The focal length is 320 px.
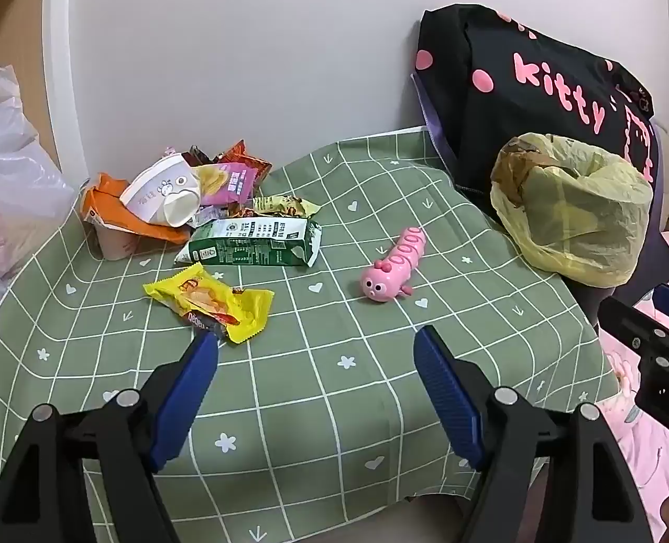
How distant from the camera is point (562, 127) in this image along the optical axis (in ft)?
1.342

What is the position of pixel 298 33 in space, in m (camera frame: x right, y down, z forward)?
(-0.047, -0.344, 0.370)

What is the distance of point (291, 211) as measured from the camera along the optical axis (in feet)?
1.368

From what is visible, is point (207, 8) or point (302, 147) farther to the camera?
point (302, 147)

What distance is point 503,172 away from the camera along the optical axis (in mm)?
377

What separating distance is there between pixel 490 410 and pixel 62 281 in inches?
15.70

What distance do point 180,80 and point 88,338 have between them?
361 mm

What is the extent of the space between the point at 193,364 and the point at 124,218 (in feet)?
1.003

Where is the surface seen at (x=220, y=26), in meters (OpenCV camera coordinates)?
(-0.155, -0.342, 0.331)

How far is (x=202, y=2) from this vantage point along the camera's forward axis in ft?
0.986

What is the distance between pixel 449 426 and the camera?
0.259ft

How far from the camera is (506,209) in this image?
0.366 metres

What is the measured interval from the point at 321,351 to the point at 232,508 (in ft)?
0.482

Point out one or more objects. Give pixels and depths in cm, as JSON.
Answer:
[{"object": "yellow bag", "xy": [574, 207], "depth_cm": 28.5}, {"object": "white paper cup", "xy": [166, 194], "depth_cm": 33.7}, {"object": "yellow snack wrapper", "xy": [210, 303], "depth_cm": 28.8}, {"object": "flattened green milk carton", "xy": [255, 241], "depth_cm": 33.4}, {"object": "pink caterpillar toy", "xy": [394, 264], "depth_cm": 31.1}, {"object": "green checked cloth", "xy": [318, 390], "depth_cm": 22.0}]

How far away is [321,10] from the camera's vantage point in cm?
35.7

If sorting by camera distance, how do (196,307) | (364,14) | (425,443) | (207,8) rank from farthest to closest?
(364,14) > (207,8) > (196,307) > (425,443)

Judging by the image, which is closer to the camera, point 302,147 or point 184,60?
point 184,60

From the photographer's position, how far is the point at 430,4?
1.254 feet
